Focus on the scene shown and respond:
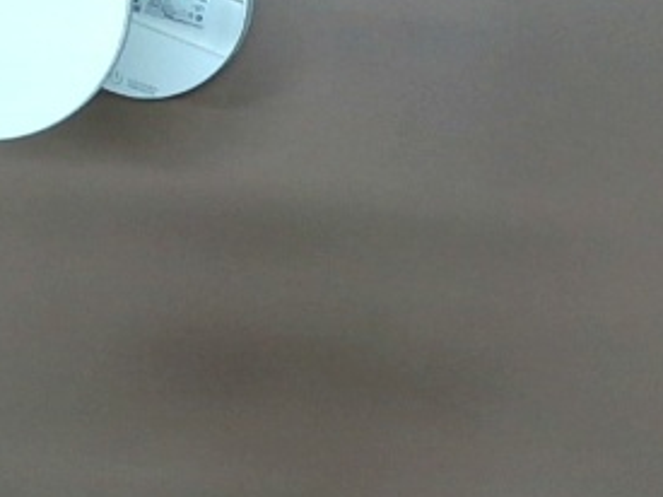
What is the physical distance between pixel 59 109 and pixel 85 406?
32.3cm

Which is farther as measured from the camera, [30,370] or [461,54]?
[30,370]

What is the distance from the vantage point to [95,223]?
596 mm

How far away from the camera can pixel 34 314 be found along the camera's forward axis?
61.2 cm

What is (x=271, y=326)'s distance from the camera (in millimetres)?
614

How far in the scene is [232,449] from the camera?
638mm

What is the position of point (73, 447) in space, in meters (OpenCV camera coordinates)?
(-0.175, 0.135, 0.637)

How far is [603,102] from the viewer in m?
0.575

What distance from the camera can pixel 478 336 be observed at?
615 mm

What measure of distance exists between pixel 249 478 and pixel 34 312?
0.183m

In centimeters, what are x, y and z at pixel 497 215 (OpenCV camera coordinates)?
(10.6, -2.1, 59.4)

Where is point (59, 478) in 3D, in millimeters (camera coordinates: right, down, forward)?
(-187, 158, 643)

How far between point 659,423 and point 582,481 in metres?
0.066

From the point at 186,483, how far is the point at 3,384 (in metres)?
0.140

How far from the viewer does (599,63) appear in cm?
56.9

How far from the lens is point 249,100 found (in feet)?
1.888

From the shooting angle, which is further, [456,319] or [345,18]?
[456,319]

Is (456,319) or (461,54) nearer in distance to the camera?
(461,54)

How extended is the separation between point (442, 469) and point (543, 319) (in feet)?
0.413

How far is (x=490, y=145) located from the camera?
58.2 cm

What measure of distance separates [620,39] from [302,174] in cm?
21.2
